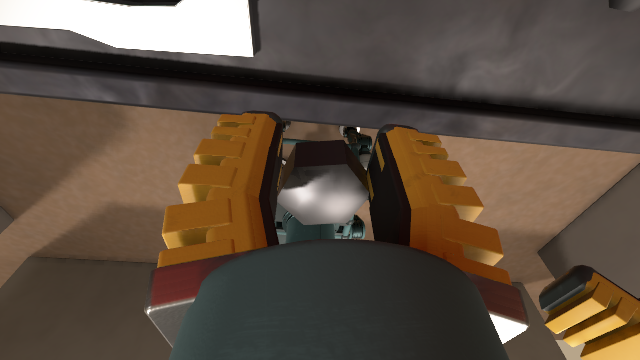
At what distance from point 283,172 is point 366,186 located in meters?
0.040

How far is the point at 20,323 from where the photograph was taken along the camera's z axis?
1.649m

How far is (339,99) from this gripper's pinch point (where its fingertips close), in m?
0.203

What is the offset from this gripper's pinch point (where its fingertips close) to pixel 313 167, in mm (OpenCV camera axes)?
(-6, 2, -5)

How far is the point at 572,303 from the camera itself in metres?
0.138

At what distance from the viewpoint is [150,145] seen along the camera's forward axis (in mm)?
1320

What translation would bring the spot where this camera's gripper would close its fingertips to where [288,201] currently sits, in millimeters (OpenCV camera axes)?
(-17, 17, 4)

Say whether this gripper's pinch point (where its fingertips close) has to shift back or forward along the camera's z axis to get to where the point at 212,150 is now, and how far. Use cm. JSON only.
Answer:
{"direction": "back", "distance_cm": 3.0}

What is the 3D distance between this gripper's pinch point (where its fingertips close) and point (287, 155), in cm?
126.3

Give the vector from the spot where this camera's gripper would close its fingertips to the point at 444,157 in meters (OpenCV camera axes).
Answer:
(0.044, -0.001, -0.015)

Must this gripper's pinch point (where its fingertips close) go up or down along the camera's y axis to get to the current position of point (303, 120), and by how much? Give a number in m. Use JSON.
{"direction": "up", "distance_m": 0.063}

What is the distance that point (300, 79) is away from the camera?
1.040 ft

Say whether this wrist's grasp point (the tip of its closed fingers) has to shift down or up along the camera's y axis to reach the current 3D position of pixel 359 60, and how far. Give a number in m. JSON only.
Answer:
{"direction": "up", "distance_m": 0.126}

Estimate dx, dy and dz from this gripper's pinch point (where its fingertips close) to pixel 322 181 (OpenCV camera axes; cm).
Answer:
(-0.2, 0.8, -0.5)

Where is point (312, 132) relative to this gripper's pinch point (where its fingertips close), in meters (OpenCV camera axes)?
(-0.038, -0.215, 1.156)

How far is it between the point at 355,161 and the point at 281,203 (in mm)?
40

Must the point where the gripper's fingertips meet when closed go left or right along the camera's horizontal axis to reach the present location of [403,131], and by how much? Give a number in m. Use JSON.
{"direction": "right", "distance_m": 0.031}

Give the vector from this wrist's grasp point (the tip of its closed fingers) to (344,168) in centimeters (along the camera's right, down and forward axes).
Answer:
(0.7, 0.3, -0.6)

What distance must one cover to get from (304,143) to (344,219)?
4.1cm

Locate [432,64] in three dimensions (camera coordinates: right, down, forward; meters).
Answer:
(0.127, -0.130, 0.306)
